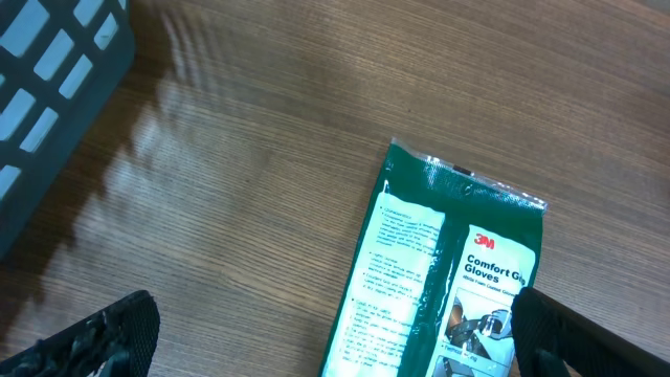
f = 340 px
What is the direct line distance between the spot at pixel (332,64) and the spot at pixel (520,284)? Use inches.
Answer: about 8.8 in
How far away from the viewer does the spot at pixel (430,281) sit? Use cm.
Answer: about 23.7 cm
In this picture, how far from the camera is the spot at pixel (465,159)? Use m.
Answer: about 0.278 m
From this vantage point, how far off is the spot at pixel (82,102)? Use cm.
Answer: about 21.7 cm
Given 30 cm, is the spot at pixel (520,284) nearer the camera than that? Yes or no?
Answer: yes
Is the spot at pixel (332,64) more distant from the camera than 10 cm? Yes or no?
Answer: yes
